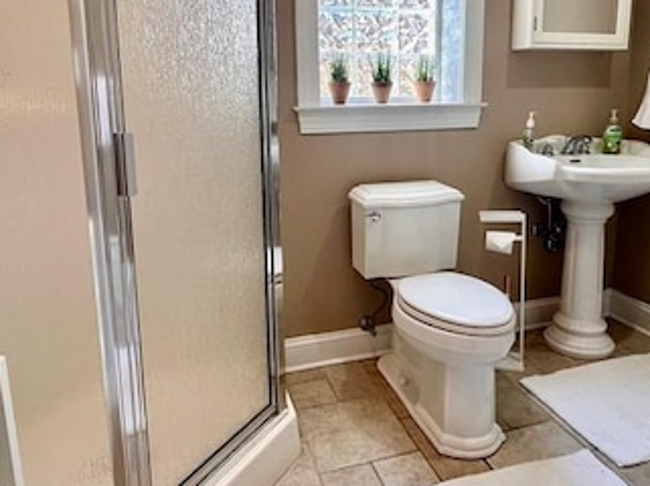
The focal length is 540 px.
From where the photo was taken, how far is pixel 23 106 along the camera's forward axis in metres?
0.95

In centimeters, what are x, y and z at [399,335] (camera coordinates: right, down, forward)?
(26, 30, 189)

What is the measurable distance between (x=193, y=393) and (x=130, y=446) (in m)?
0.22

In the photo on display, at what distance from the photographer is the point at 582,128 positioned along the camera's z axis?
2.30 m

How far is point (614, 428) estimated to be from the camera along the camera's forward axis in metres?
1.80

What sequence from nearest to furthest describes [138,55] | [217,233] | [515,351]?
[138,55], [217,233], [515,351]

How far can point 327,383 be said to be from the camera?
7.00ft

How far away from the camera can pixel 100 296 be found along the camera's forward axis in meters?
1.08

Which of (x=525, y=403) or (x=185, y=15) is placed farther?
(x=525, y=403)

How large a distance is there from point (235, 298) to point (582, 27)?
1.74m

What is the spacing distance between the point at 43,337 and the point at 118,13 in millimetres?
634

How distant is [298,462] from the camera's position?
1711 mm

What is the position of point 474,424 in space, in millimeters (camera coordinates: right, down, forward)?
(459, 538, 1707)

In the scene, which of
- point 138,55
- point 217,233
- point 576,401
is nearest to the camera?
point 138,55

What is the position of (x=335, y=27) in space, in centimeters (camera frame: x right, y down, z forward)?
(4, -85, 203)

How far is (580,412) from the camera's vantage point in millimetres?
1891

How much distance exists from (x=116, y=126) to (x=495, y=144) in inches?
64.4

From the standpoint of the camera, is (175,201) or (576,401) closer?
(175,201)

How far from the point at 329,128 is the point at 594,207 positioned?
111 cm

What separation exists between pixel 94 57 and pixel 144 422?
0.76 meters

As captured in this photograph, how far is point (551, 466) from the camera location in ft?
5.43

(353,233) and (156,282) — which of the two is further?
(353,233)

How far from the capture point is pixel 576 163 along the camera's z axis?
2.10 meters
